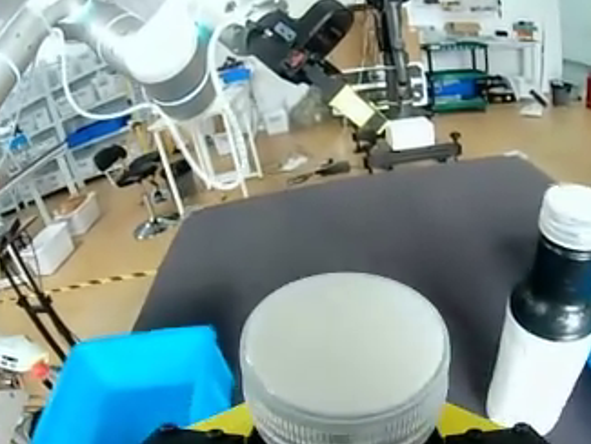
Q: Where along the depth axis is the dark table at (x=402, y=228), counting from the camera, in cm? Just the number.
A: 53.4
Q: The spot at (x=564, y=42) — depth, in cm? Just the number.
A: 366.8
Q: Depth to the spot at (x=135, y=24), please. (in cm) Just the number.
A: 55.0
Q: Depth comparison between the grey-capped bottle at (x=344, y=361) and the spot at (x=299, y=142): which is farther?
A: spot at (x=299, y=142)
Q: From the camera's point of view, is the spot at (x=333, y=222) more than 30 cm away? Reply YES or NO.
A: YES
